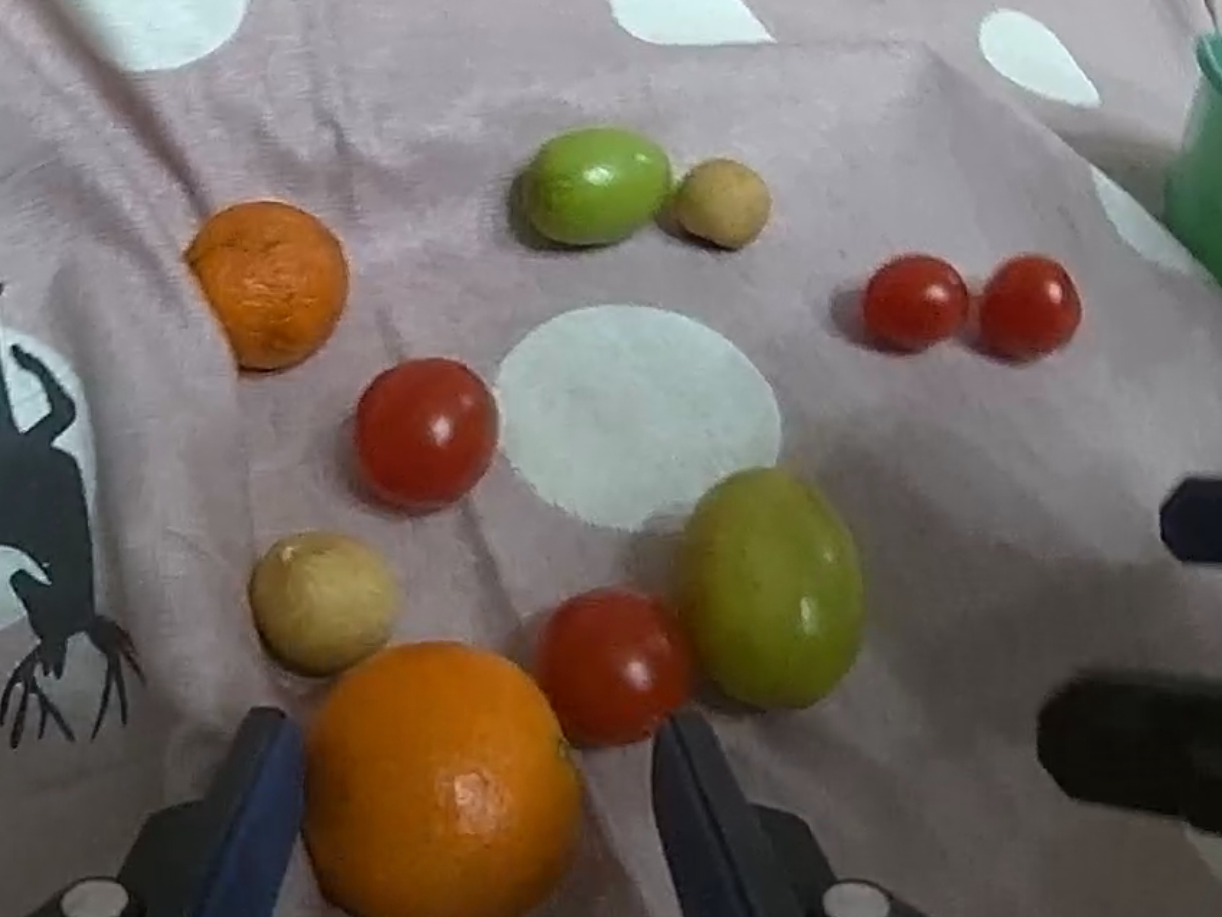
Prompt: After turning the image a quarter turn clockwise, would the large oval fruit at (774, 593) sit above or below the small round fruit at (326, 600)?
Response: Below.

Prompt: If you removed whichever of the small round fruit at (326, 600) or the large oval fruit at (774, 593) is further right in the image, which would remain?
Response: The small round fruit.

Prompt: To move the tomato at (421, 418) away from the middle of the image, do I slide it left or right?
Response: Left.

